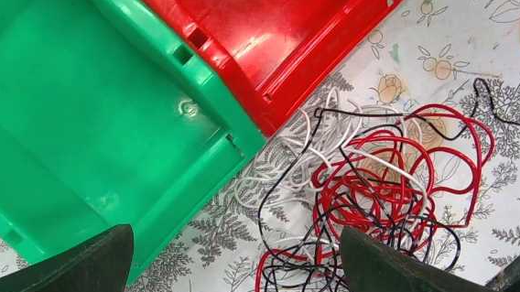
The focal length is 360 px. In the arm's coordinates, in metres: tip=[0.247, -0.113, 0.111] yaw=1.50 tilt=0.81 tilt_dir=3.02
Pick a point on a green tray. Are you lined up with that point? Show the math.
Green tray: at (95, 124)
Where the gripper would land if it went straight down: (230, 208)
Offset right in the image ≈ -0.087 m
Offset up in the image ≈ 0.055 m
Image right, in the arm's axes = (cos(yaw), sin(yaw)) = (cos(1.50), sin(1.50)) = (0.071, 0.997)
Image up, in the arm's axes = (-sin(yaw), cos(yaw)) = (-0.997, 0.071)
Move = offset right × image right + offset up × image up = -0.087 × (0.071, 0.997) + 0.055 × (-0.997, 0.071) = (-0.061, -0.083) m
Goal = tip + move = (0.247, -0.113) + (-0.061, -0.083) = (0.186, -0.196) m
Distance to move = √((-0.061)² + (-0.083)²) = 0.103 m
Lined up (within 0.02 m)? 0.103 ≥ 0.02, so no
